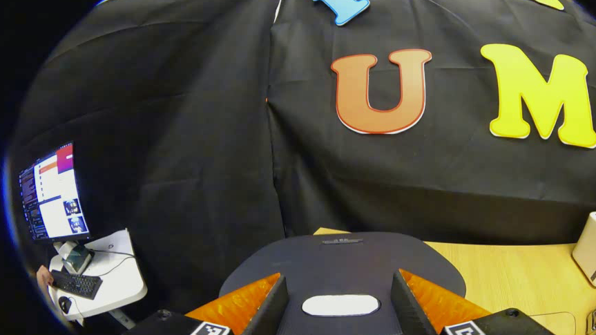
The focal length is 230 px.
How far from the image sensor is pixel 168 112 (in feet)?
2.19

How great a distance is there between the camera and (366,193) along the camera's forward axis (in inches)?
24.13

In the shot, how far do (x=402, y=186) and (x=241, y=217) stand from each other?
600 mm

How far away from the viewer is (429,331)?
5.4cm

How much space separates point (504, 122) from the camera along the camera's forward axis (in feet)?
1.07

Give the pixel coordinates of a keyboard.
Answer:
(74,283)

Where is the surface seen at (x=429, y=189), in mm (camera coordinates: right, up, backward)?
(334, -60, -482)

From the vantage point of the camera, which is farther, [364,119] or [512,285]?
[364,119]

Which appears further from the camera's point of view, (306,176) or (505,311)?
(306,176)

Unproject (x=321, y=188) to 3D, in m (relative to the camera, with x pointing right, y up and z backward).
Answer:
(0.080, -0.081, -0.746)

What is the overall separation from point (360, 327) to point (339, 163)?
573 millimetres

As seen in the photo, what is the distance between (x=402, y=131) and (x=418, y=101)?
0.336 ft

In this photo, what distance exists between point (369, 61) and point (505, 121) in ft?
1.39

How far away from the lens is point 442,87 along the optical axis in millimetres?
429

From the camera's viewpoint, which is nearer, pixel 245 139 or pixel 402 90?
pixel 402 90

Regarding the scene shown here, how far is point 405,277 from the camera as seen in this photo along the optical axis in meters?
0.12

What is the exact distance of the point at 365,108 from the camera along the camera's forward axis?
1.909 ft

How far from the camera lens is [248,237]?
0.83 meters
